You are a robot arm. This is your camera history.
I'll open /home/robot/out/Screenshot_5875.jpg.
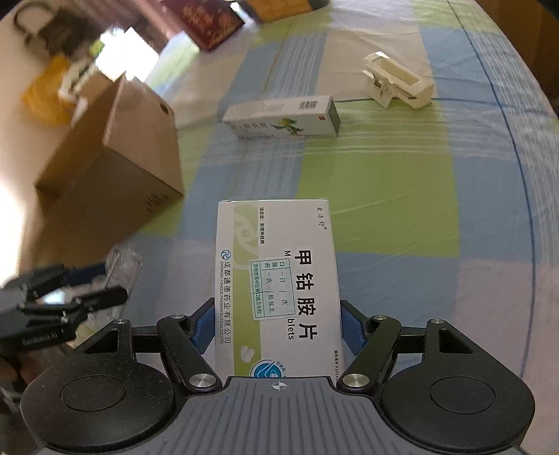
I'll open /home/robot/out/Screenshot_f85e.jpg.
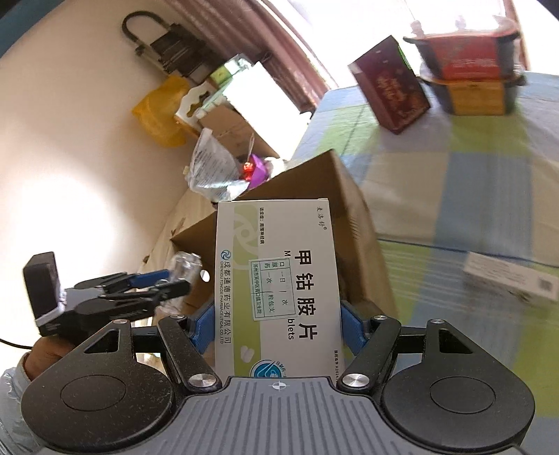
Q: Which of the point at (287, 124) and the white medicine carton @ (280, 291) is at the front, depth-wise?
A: the white medicine carton @ (280, 291)
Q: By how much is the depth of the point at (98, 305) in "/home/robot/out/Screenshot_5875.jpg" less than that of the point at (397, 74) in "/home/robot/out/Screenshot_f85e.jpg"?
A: 164 mm
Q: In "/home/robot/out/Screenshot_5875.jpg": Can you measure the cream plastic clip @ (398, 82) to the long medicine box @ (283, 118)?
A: approximately 127 mm
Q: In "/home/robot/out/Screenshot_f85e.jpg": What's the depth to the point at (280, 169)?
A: approximately 1107 mm
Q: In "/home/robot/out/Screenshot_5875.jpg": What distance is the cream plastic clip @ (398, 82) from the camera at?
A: approximately 205 mm
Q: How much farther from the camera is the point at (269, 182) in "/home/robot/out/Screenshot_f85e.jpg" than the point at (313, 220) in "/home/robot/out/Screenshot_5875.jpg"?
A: 222 mm
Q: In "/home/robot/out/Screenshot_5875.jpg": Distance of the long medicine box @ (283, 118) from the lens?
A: approximately 241 mm
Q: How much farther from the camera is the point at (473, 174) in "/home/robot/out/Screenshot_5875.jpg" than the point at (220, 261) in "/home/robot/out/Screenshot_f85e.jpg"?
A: 48 mm
